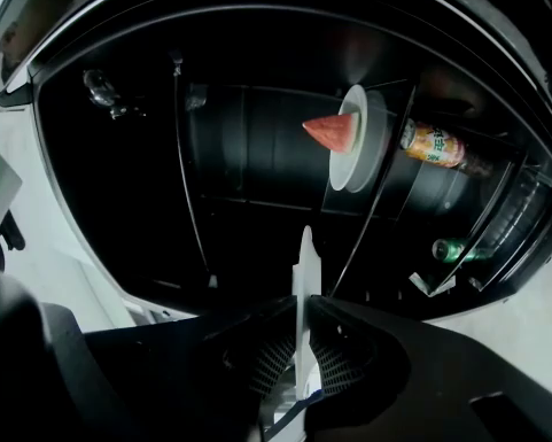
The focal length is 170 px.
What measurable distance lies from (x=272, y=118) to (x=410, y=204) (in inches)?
16.65

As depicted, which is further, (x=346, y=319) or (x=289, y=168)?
(x=289, y=168)

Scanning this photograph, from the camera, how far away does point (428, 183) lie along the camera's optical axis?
1.140ft

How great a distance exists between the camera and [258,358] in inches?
2.84

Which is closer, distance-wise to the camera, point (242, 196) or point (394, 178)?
point (394, 178)

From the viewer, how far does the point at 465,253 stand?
17.7 cm

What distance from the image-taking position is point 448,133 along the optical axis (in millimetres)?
172

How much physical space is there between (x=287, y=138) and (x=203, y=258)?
0.947 feet

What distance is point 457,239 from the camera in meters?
0.283

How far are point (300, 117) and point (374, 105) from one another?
0.682ft

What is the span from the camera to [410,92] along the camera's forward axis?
8.6 cm

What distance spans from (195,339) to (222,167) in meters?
0.415

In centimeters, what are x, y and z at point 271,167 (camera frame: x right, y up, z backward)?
(-1.3, 12.7, -40.0)

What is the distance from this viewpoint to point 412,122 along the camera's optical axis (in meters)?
0.191

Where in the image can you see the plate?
[303, 265]

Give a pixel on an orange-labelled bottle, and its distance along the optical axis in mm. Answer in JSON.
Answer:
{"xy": [434, 146], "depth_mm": 185}

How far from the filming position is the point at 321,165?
0.377 meters

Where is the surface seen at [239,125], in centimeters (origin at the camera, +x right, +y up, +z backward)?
(-8.5, 20.6, -35.2)

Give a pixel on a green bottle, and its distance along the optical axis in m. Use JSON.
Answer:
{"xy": [450, 251], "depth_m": 0.273}
